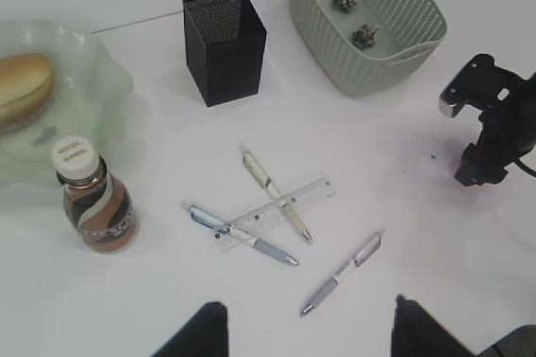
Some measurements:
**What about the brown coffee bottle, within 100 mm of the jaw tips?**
no

